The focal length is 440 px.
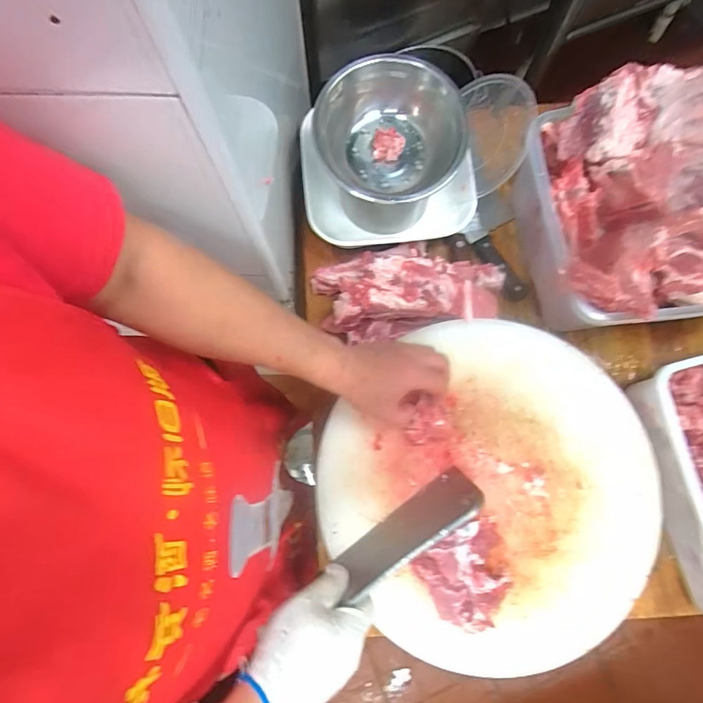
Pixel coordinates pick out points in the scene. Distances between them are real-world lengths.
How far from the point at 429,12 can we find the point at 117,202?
1.099 meters

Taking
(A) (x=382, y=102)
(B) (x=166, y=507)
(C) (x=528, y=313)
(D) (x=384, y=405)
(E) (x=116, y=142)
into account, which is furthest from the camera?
(C) (x=528, y=313)

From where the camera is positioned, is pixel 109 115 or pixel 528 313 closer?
pixel 109 115

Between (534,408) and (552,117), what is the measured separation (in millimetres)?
400

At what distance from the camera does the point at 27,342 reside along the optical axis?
0.214 meters

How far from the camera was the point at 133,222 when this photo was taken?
351mm

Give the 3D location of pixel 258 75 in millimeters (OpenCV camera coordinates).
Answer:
(-236, -699, 1103)

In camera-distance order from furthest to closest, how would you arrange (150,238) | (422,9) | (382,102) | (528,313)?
1. (422,9)
2. (528,313)
3. (382,102)
4. (150,238)

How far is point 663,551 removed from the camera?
60.7 centimetres

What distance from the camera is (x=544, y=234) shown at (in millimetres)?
619

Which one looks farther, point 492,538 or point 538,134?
point 538,134

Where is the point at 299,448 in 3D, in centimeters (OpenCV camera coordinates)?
(-15.8, 29.1, 131.2)

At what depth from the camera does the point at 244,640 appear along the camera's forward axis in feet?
1.582

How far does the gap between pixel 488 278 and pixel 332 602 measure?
454 mm

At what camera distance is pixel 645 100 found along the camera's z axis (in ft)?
1.795

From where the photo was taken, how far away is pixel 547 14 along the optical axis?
1764 millimetres

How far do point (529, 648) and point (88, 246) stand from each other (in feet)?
1.952

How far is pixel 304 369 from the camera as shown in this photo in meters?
0.452

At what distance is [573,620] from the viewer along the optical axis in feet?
1.655

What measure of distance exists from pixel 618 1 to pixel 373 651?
6.161 feet

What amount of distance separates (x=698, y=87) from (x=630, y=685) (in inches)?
59.45

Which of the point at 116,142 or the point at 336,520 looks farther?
the point at 336,520

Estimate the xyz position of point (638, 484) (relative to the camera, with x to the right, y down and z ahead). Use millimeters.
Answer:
(361, 168, 548)
